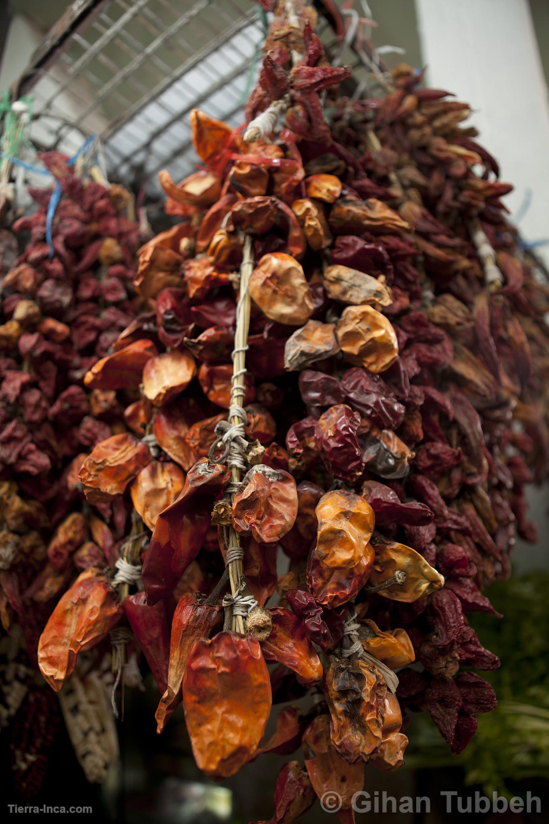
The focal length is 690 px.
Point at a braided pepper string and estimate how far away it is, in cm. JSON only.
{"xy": [239, 429], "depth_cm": 40.1}
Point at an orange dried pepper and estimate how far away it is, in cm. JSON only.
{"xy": [225, 701], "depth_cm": 34.0}
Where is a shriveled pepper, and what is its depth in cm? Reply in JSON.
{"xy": [182, 529], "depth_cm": 38.7}
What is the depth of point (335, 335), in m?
0.439
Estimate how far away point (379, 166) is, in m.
0.590
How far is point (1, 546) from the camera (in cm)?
51.3
